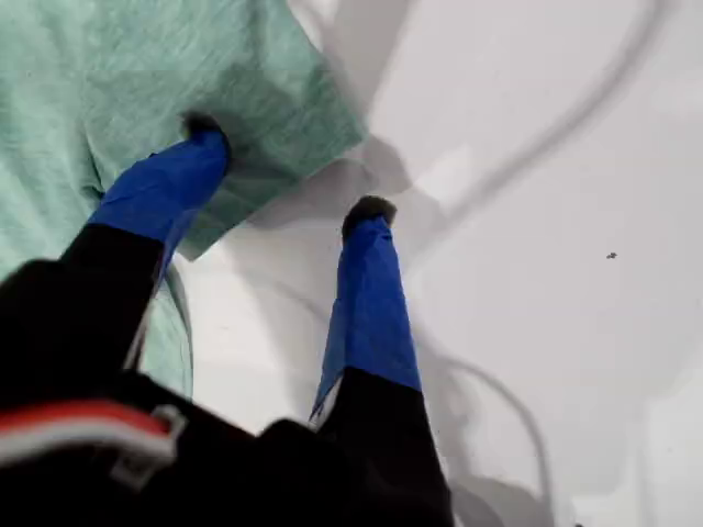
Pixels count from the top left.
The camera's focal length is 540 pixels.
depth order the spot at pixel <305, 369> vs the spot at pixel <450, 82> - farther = The spot at pixel <305, 369>
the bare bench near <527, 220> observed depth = 193mm
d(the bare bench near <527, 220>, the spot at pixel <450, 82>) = 55mm
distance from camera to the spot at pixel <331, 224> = 222mm
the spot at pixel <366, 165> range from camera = 207mm
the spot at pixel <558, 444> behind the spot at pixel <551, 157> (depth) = 40mm
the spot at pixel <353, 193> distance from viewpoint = 213mm
